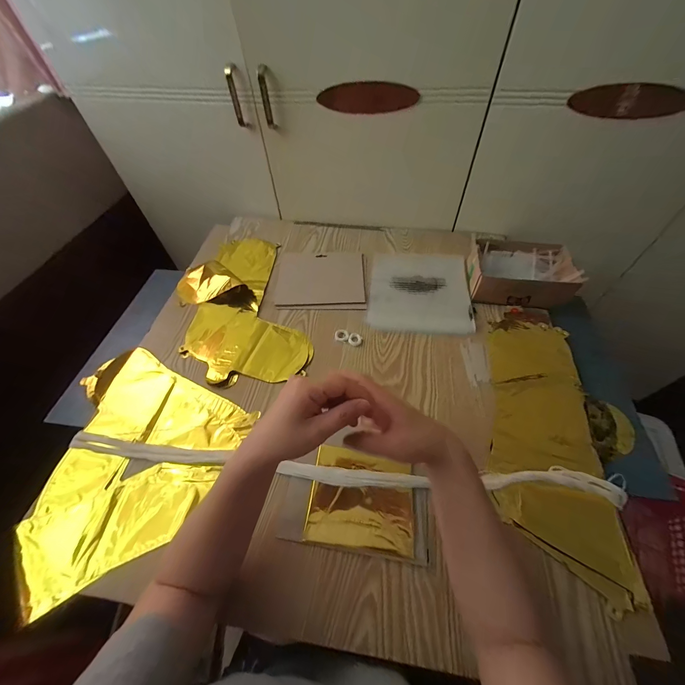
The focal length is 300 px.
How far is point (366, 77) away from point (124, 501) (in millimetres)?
853

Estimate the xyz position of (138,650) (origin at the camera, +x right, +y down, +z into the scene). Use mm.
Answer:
(-160, 241, 233)

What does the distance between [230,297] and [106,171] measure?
2.268ft

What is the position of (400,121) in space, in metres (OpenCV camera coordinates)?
(0.118, -0.446, 0.602)

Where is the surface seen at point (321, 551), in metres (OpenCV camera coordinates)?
(-0.027, 0.269, 0.385)

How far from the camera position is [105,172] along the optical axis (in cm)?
91.0

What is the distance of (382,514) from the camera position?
398mm

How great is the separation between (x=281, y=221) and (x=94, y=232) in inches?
25.06

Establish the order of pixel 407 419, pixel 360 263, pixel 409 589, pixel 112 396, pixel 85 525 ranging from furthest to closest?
pixel 360 263, pixel 112 396, pixel 85 525, pixel 409 589, pixel 407 419

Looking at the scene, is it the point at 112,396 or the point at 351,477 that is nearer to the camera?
the point at 351,477

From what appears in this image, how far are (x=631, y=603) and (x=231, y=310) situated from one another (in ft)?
2.415

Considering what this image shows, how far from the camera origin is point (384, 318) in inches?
29.30

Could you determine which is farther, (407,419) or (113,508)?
(113,508)

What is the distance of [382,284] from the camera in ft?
2.422

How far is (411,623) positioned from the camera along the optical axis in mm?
341

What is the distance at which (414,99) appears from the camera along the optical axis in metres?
0.574

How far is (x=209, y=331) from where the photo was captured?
1.977ft

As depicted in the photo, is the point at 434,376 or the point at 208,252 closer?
the point at 434,376

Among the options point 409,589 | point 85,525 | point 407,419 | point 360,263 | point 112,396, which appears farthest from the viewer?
point 360,263

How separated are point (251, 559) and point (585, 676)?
383 millimetres

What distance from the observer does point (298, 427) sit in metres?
0.248

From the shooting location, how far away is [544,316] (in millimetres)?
597

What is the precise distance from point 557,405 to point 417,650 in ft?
1.281
